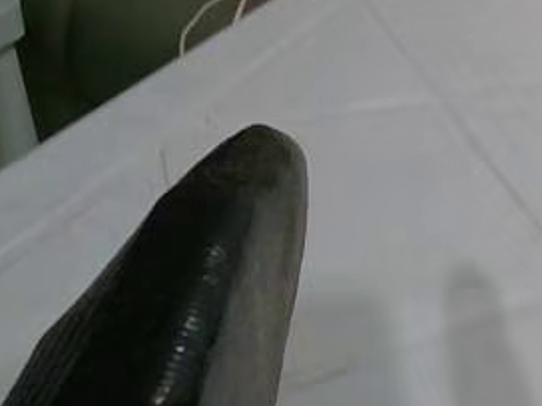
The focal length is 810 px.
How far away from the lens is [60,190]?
0.241 metres

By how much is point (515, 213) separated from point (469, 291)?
0.041m

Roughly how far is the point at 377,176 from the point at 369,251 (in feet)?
0.124

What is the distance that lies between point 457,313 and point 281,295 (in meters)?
0.128

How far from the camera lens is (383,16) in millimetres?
361

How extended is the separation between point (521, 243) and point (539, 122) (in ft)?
0.255

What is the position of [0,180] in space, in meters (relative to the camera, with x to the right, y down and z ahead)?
(-0.074, -0.007, 0.242)

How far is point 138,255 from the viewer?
7.3 centimetres

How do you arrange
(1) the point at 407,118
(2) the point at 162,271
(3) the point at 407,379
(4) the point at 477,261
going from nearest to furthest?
(2) the point at 162,271
(3) the point at 407,379
(4) the point at 477,261
(1) the point at 407,118

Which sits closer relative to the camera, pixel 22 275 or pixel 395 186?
pixel 22 275

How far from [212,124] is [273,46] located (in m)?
0.066

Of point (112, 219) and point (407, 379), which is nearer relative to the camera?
point (407, 379)

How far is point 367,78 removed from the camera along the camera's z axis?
311mm

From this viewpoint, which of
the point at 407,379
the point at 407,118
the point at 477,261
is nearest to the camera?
the point at 407,379

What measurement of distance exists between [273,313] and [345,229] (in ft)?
0.488

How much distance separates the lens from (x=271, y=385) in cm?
9.0

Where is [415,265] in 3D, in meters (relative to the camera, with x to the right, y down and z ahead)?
(0.040, 0.018, 0.225)

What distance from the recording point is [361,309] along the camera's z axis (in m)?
0.210

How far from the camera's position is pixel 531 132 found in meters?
0.288

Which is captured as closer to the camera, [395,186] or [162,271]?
[162,271]

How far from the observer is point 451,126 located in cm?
28.8

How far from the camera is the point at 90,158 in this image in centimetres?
25.5

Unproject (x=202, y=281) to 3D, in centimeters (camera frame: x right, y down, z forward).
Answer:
(-0.5, 0.6, 6.9)
